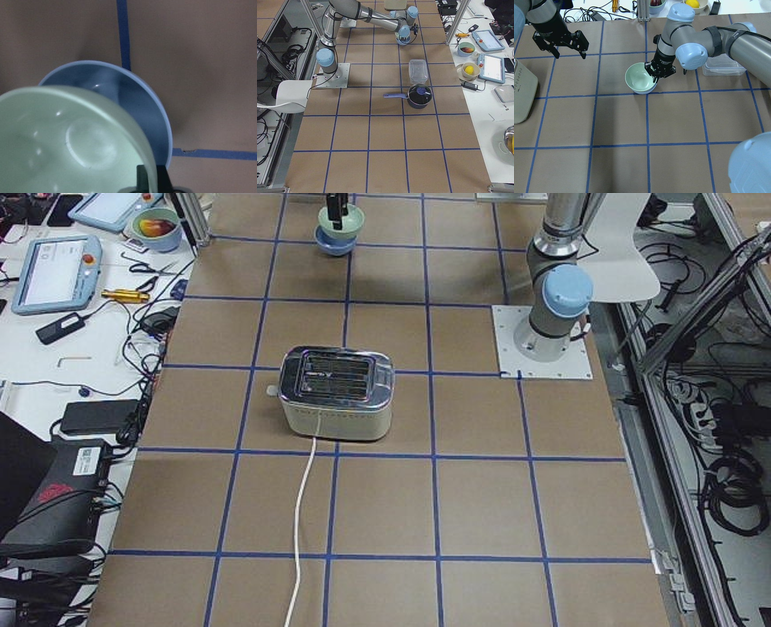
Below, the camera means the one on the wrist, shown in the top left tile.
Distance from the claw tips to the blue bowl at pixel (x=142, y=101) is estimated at 84 mm.
